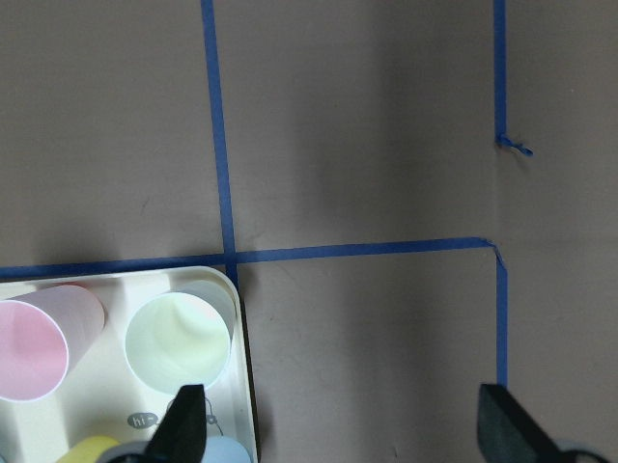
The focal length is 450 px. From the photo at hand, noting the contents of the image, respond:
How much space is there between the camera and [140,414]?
1.354ft

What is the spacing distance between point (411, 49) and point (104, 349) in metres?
0.374

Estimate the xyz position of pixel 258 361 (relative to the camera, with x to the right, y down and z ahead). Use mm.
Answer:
(-48, 117, 408)

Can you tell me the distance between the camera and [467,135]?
38.1 cm

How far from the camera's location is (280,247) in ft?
1.289

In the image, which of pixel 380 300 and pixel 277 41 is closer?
pixel 277 41

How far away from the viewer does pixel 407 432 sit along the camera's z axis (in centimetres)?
41.9

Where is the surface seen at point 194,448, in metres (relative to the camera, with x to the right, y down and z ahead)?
(-0.034, 0.063, 0.132)

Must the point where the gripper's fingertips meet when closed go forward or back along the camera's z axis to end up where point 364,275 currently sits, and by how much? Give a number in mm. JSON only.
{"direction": "forward", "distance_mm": 237}

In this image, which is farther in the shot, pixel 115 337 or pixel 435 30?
pixel 115 337

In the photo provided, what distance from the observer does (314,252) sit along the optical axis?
39.4 cm

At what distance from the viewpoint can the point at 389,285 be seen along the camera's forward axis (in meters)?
0.399

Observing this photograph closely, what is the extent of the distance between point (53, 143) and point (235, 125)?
0.154 metres

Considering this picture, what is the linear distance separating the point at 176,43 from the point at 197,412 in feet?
1.058

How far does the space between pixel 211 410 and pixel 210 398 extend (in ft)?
0.038

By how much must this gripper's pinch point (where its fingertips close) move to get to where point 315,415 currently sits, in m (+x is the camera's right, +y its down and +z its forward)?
(-0.009, 0.112, 0.255)

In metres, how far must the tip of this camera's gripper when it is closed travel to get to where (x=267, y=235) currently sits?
0.243

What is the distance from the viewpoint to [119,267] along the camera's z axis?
1.293ft

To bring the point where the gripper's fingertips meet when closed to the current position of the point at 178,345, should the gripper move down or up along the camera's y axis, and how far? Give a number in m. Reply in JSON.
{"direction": "down", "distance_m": 0.042}

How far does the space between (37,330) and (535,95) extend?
463mm

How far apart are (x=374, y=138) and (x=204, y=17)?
0.170 meters

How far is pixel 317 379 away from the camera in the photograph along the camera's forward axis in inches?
16.17

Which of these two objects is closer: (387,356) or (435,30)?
(435,30)

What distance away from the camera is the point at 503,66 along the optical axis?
0.373 metres

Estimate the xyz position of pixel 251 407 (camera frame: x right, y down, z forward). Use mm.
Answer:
(-55, 160, 410)
